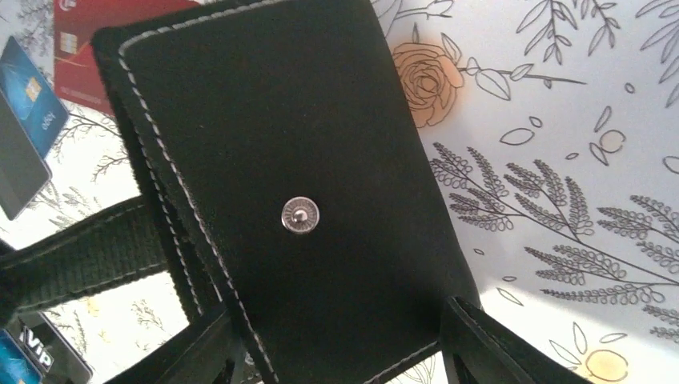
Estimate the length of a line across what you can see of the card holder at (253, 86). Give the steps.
Physical size ≈ 7.0 cm
Opposite edges: (162, 235), (420, 141)
Size in pixels = √((420 - 162)² + (235 - 141)²) = 275 px
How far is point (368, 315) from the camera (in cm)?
8.8
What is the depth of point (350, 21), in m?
0.084
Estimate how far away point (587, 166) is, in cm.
9.6
